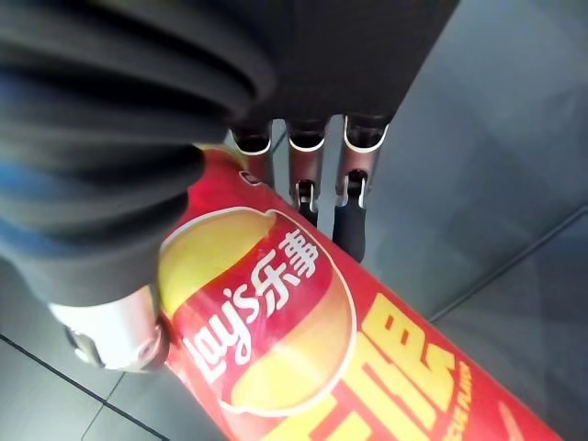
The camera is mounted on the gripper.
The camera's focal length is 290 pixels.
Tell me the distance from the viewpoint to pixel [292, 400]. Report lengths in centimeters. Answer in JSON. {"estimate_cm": 7.9}
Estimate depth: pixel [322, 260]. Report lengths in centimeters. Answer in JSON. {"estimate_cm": 9.7}
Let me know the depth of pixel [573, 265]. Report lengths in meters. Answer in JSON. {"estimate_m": 0.175}
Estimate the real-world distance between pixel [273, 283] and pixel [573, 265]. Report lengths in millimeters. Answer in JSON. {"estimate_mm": 201}
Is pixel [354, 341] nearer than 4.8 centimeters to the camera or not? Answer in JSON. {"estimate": false}
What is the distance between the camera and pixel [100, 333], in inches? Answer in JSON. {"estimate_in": 2.8}
